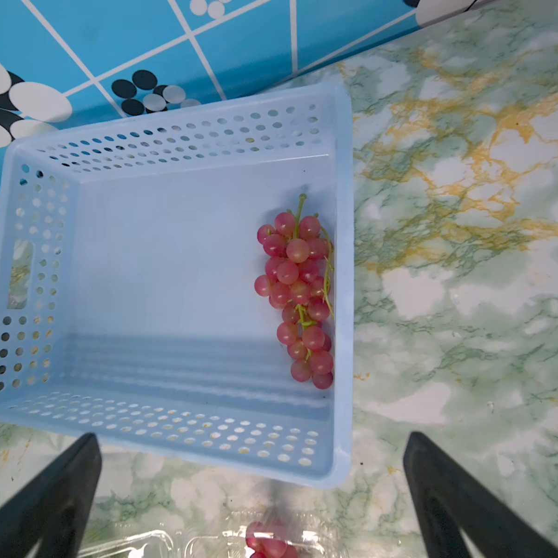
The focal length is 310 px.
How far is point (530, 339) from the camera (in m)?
0.234
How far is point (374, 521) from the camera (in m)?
0.251
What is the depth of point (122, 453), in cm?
32.4
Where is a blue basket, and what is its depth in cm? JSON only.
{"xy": [167, 141], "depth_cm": 29.6}
